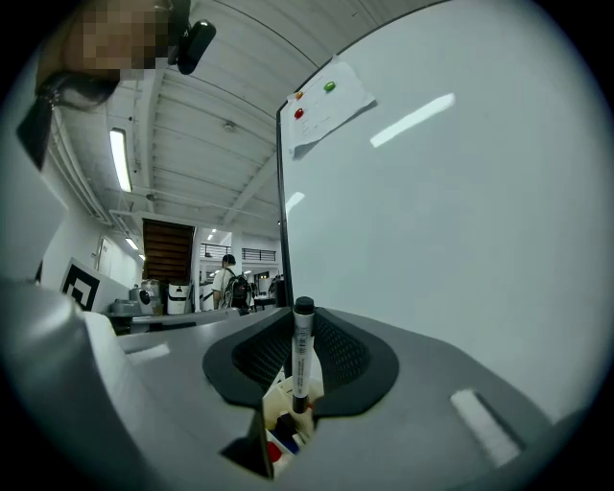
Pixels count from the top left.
Q1. Camera distance of the spot at pixel (334, 150)?
A1. 0.20 metres

Q2. I need the actual distance from the spot at pixel (412, 218) to the spot at pixel (180, 196), not the on-screen one.
A2. 3.12 metres

Q3. Can you tell how far the spot at pixel (186, 296) is from the camera?
A3. 2.61 metres

